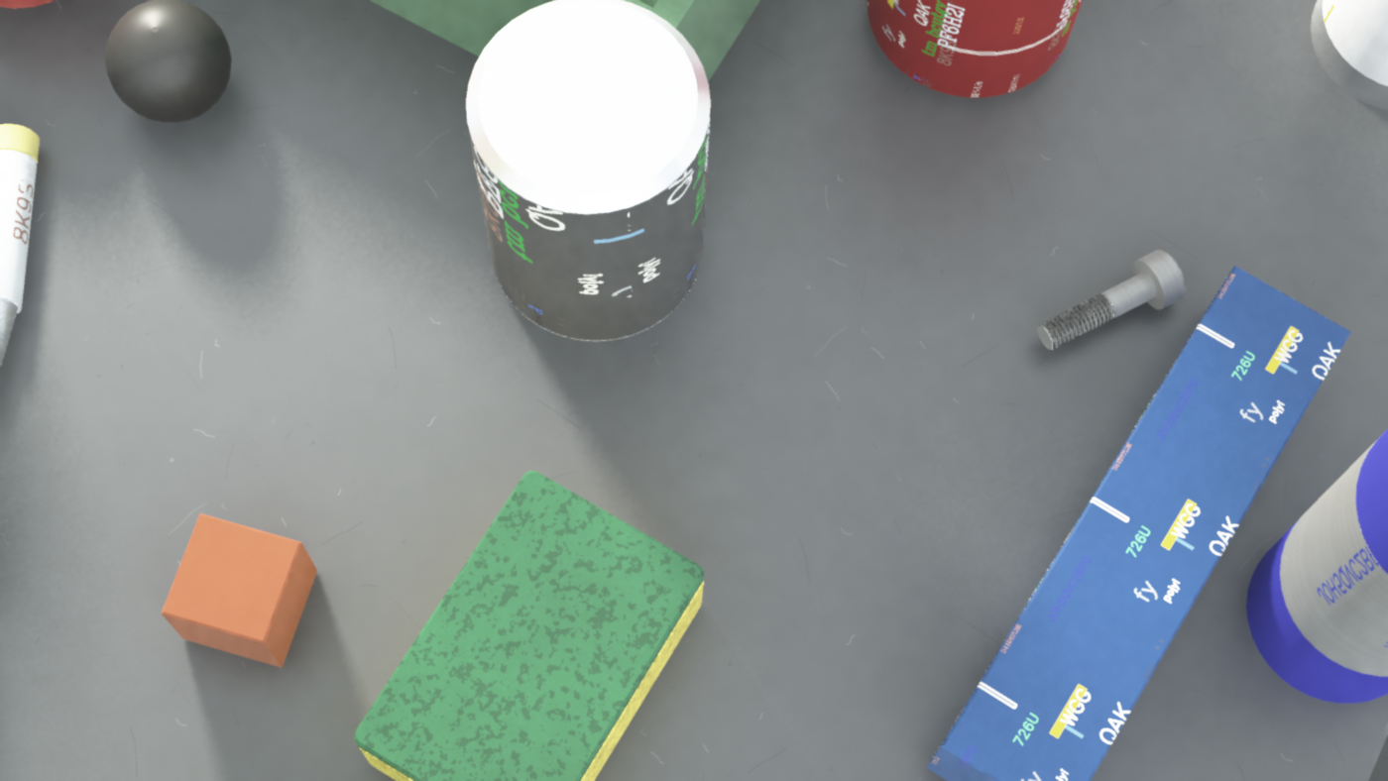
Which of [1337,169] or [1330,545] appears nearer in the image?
[1330,545]

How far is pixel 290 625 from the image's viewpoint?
0.673 metres

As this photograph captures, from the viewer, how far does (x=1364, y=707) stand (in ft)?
2.229

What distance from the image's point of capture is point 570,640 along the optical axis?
2.115 feet

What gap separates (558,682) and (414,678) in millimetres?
44

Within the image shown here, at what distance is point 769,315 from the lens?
0.724 metres

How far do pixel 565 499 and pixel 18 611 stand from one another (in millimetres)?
185

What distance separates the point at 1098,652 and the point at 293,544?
9.97 inches

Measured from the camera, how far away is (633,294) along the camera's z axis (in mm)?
683

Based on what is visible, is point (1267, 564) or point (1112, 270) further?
point (1112, 270)

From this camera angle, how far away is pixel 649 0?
0.764 meters

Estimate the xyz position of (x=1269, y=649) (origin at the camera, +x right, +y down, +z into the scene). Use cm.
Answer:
(18.6, 8.4, 67.7)

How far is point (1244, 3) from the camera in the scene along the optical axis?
2.532 ft

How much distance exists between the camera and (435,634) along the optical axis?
0.645 m

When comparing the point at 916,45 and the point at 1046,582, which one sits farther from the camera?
the point at 916,45

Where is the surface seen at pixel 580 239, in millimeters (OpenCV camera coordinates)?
(-35, -46, 637)

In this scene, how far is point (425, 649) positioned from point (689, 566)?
0.086 m
